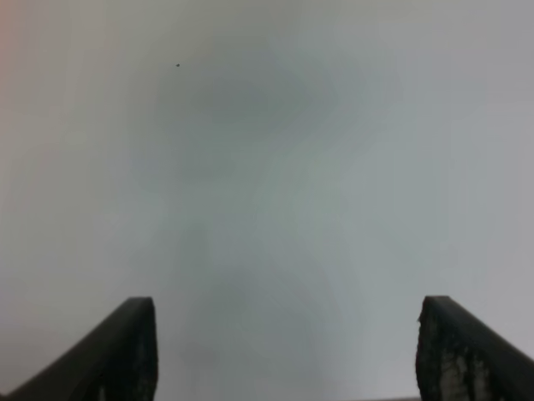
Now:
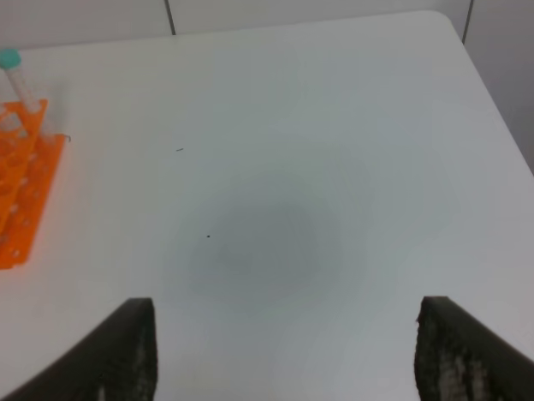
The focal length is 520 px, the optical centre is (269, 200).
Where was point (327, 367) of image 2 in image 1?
[316, 224]
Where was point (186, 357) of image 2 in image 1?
[161, 210]
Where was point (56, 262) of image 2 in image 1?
[4, 94]
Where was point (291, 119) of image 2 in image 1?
out of view
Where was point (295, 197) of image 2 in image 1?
[288, 21]
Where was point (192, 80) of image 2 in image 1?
out of view
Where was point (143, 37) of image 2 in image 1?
out of view
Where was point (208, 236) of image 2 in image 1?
[183, 68]
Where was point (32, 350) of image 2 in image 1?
on the gripper
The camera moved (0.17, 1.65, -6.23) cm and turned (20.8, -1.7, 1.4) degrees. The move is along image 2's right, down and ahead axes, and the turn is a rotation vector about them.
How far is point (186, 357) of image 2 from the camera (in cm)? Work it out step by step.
Same point in image 1: (161, 210)
Lens distortion: small
With the camera's turn undone = (161, 210) rotated by (-20.8, 1.7, -1.4) degrees = (172, 411)
Parallax in y = 411 - 357 = 54 px
Pixels from centre = 411 - 200 = 211 px
Depth = (focal length × move down - pixels from centre × move ahead) / parallax = (520 × 1.65 - 211 × (-6.23)) / 54 = (858 - (-1314.53)) / 54 = 2172.53 / 54 = 40.2 cm
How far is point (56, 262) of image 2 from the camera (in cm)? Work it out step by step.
Same point in image 1: (4, 94)
Lens distortion: small
With the camera's turn undone = (4, 94) rotated by (-20.8, 1.7, -1.4) degrees = (24, 291)
Parallax in x = 24 - 56 = -32 px
Pixels from centre = 24 - 269 = -245 px
Depth = (focal length × move right - pixels from centre × move ahead) / parallax = (520 × 0.17 - (-245) × (-6.23)) / (-32) = (88.4 - 1526.35) / (-32) = -1437.95 / (-32) = 44.9 cm
